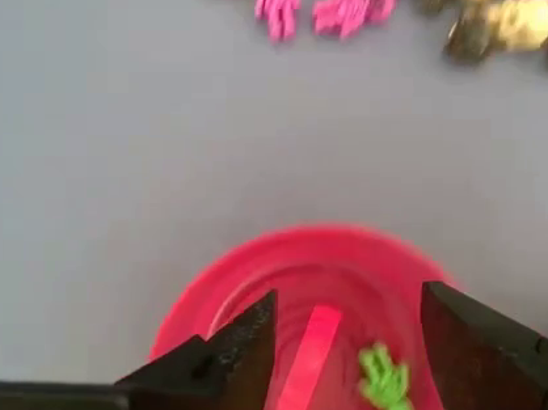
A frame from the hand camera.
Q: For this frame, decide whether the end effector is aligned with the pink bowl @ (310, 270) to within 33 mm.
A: Yes.
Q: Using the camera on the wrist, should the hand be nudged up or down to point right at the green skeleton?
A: Down.
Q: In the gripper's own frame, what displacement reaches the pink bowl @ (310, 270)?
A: 6 mm left; 21 mm down; 62 mm forward.
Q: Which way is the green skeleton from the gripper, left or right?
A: Right.
